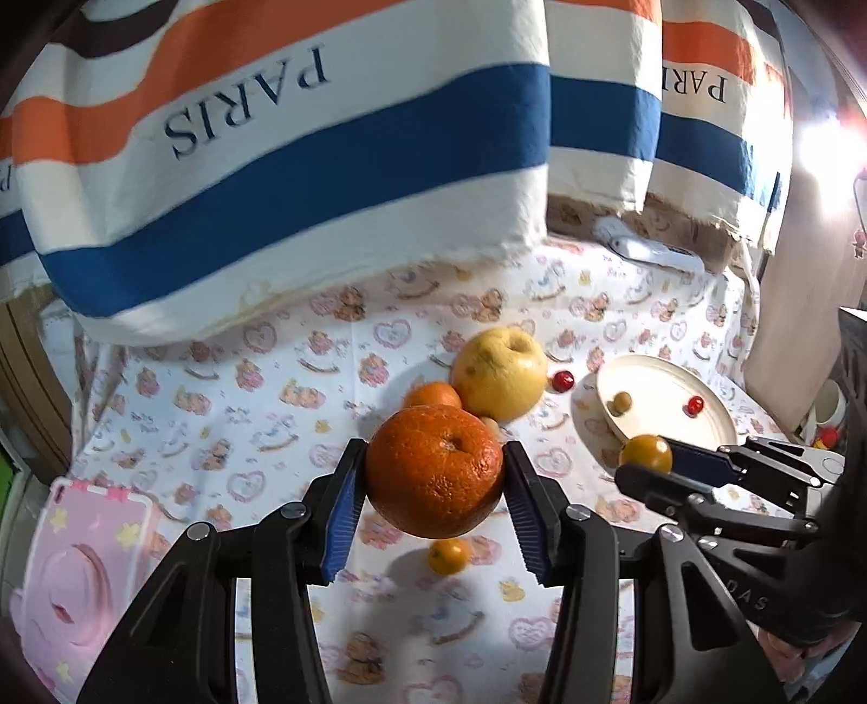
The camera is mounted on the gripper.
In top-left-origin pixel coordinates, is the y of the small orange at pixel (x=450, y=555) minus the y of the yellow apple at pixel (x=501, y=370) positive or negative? positive
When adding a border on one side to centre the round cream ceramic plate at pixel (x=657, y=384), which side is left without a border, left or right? left
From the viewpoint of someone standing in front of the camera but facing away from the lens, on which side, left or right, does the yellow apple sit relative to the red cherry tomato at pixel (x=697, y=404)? left
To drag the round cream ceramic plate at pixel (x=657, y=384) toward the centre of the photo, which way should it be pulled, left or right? left
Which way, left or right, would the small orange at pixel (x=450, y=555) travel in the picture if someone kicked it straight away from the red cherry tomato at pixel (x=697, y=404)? left
